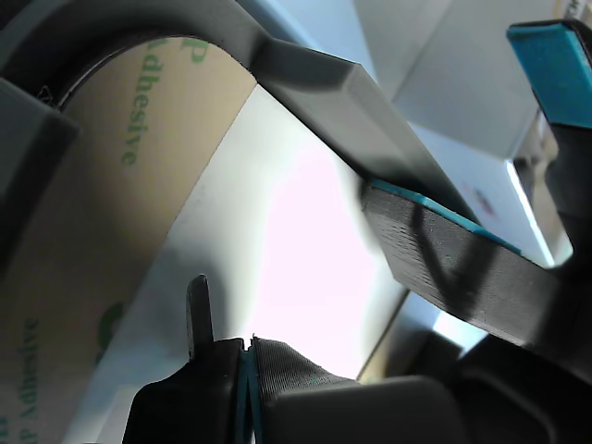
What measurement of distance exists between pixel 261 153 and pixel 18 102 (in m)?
0.056

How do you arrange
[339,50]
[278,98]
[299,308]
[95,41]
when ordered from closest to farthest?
1. [95,41]
2. [278,98]
3. [299,308]
4. [339,50]

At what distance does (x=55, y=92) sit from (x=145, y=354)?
5.6 centimetres

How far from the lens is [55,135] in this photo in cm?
6.9

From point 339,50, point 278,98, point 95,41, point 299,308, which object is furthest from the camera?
point 339,50

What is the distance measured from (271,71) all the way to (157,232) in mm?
35

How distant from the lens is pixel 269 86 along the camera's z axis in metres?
0.114

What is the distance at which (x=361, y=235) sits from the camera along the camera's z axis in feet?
0.517

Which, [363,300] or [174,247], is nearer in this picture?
[174,247]

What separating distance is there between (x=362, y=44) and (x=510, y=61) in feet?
0.257

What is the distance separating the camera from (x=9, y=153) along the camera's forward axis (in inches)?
2.70

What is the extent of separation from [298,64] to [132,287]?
0.161 ft

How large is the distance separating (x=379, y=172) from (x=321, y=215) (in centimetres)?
1.6

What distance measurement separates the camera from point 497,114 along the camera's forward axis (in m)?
0.294

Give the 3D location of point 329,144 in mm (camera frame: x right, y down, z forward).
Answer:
(5, -20, 136)

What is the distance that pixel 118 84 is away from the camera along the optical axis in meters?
0.088

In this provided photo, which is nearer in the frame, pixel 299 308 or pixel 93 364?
pixel 93 364

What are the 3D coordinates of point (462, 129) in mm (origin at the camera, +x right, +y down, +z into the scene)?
(76, -52, 300)

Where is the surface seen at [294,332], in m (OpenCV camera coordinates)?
(-0.003, 0.023, 0.155)

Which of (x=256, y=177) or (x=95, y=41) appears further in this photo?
(x=256, y=177)

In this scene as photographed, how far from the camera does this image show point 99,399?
0.113m

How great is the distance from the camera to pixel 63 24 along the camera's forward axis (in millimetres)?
84

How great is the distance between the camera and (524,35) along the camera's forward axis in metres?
0.147
